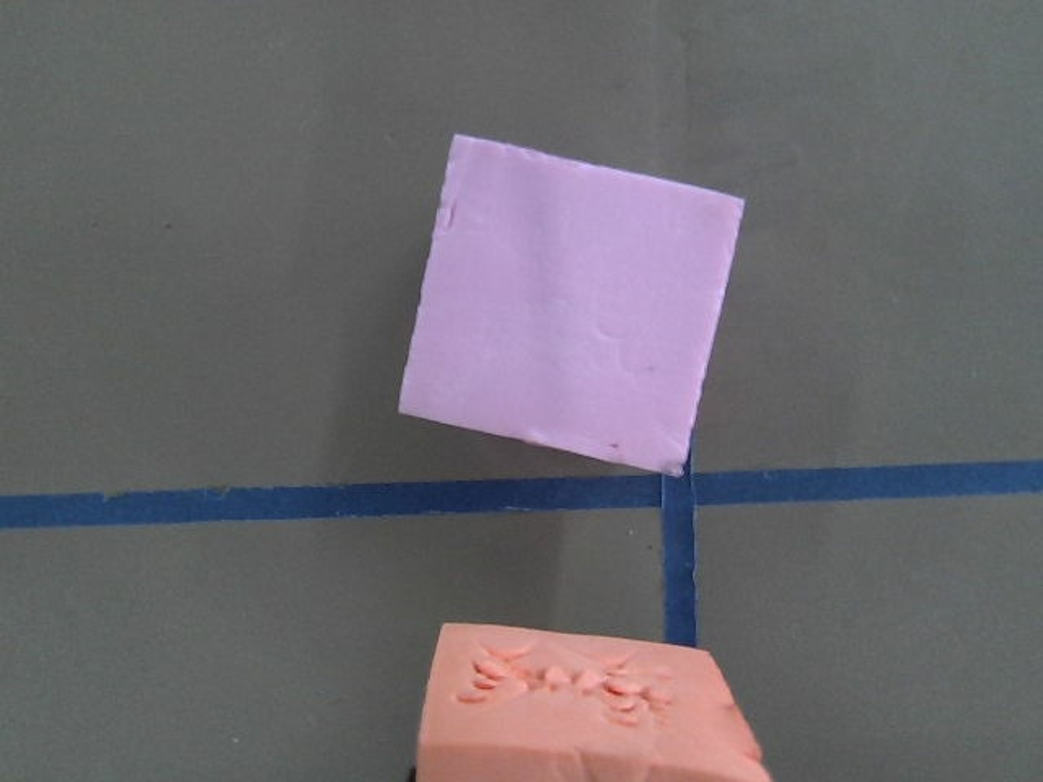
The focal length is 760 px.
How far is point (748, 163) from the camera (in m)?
0.215
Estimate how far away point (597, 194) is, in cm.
15.7
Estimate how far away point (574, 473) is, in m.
0.221
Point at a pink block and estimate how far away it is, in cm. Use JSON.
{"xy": [577, 276], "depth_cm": 15.8}
